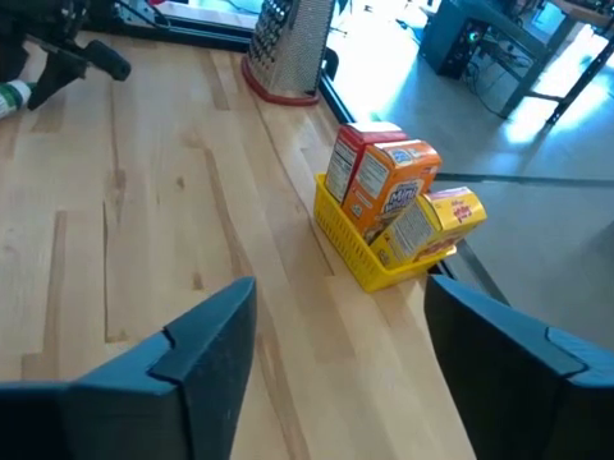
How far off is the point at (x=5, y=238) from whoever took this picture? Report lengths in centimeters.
~38.0 cm

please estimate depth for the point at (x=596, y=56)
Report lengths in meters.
~3.025 m

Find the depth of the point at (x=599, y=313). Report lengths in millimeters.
~1916 mm

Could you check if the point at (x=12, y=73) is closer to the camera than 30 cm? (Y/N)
N

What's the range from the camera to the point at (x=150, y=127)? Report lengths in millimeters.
~549 mm

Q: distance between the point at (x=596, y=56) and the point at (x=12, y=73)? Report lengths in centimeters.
~372.2 cm

